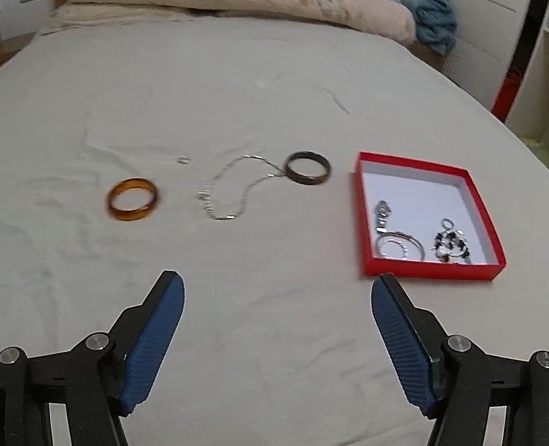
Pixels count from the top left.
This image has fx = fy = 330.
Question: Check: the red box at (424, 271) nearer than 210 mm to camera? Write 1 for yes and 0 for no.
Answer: 0

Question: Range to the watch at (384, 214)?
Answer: 442 mm

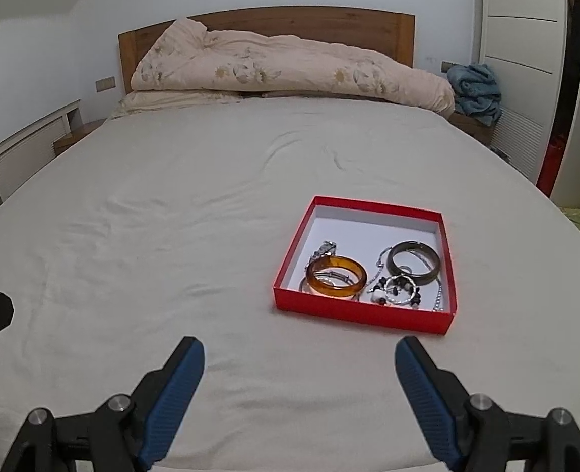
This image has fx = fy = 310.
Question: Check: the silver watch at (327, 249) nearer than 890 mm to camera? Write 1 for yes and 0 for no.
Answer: 1

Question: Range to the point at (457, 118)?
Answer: 1483 mm

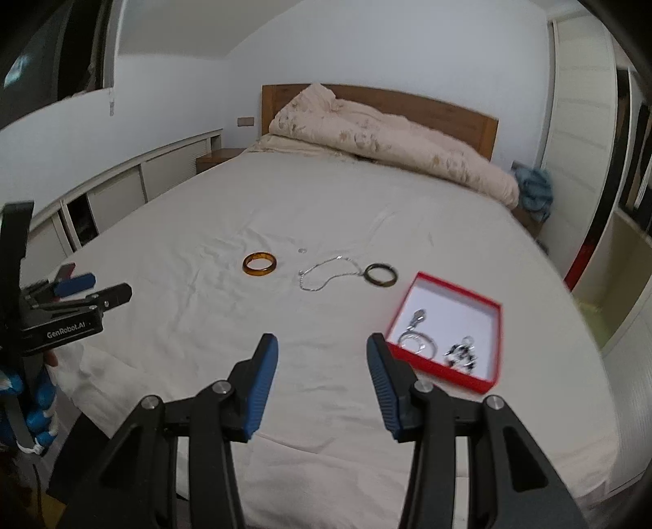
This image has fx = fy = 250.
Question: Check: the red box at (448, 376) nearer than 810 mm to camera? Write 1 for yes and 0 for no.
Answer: 1

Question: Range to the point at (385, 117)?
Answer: 1396 mm

